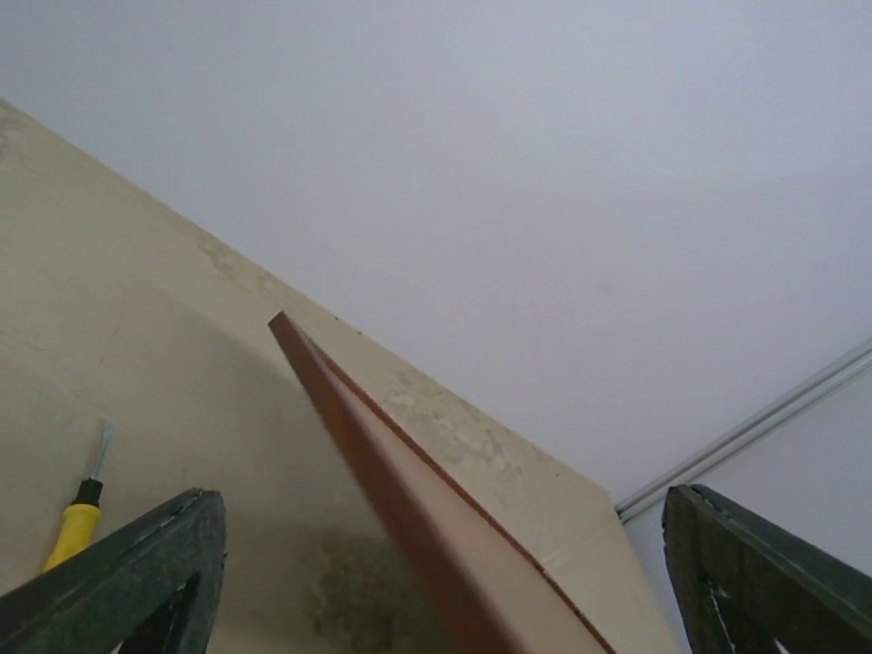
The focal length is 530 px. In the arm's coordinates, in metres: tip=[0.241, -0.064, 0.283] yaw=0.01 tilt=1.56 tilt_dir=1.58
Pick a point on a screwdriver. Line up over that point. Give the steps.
Screwdriver: at (83, 514)
Spot straight below the gripper: below the image
Gap right in the image ≈ -0.046 m
Gap up in the image ≈ 0.151 m
Image right, in the arm's axes = (cos(yaw), sin(yaw)) = (cos(0.01), sin(0.01)) = (1.000, 0.010)
Image up, in the arm's axes = (-sin(yaw), cos(yaw)) = (-0.010, 1.000)
Move = gap right × image right + gap up × image up = -0.046 × (1.000, 0.010) + 0.151 × (-0.010, 1.000) = (-0.048, 0.151) m
Target = tip + move = (0.241, -0.064) + (-0.048, 0.151) = (0.193, 0.087) m
Distance to move = √((-0.048)² + 0.151²) = 0.158 m
Already lined up (within 0.02 m)? 0.158 ≥ 0.02, so no
